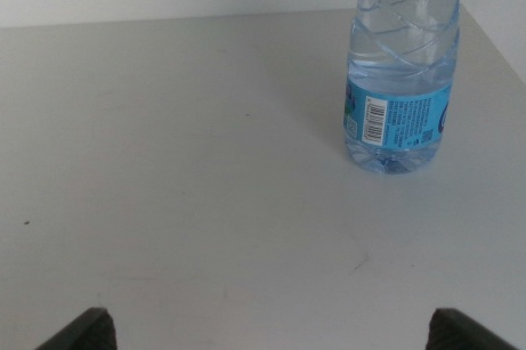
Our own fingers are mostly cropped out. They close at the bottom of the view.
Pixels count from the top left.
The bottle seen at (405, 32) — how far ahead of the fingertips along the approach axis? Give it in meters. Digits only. 0.212
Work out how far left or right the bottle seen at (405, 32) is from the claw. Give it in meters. 0.085 right
